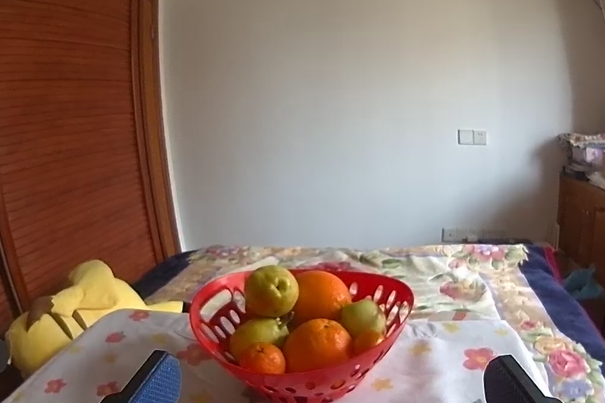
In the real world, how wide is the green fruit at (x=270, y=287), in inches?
2.3 inches

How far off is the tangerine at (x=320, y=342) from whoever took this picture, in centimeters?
35.3 centimeters

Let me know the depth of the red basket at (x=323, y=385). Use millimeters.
319 millimeters

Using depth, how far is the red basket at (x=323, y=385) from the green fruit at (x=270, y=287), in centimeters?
11.8 centimeters

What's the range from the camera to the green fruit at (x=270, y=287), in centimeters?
38.0 centimeters

